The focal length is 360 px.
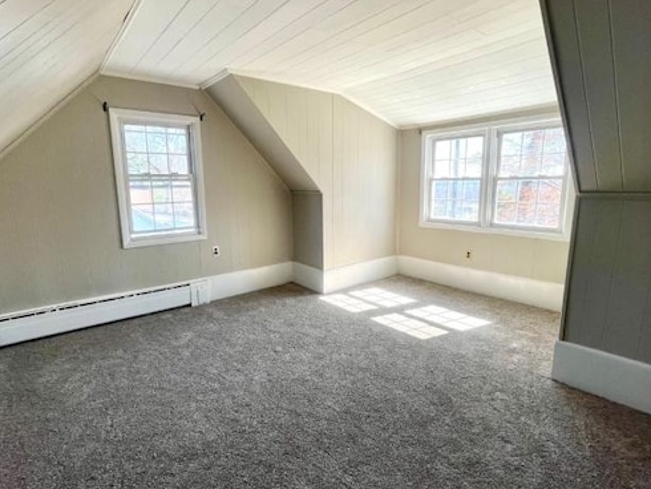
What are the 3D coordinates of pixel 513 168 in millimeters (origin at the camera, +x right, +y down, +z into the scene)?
(1992, -816, 4019)

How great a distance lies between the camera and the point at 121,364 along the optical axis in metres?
2.63

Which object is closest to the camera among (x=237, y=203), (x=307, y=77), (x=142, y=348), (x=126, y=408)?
(x=126, y=408)

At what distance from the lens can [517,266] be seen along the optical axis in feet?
13.3

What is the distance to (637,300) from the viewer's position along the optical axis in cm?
220

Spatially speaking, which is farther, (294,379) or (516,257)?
(516,257)

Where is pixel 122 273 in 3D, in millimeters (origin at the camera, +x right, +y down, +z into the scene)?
(-1990, 280, 3453)

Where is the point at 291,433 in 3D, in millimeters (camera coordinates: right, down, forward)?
(-187, 1006, 1932)

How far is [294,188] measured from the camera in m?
4.49

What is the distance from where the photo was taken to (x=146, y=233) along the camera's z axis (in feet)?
11.8

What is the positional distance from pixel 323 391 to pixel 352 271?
2.40m

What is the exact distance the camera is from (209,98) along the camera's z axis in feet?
12.4

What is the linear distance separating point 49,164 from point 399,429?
338 centimetres

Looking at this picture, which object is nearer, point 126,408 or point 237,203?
point 126,408

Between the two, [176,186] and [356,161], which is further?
[356,161]

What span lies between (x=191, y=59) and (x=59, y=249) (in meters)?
2.01

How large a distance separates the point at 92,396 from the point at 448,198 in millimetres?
4134

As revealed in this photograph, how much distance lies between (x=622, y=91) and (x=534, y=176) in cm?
235

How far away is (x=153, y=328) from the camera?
129 inches

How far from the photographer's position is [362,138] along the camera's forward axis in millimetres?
4458

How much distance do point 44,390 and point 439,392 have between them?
2.56m

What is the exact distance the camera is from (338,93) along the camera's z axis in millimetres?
4106

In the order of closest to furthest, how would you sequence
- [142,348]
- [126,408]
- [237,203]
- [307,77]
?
[126,408] → [142,348] → [307,77] → [237,203]
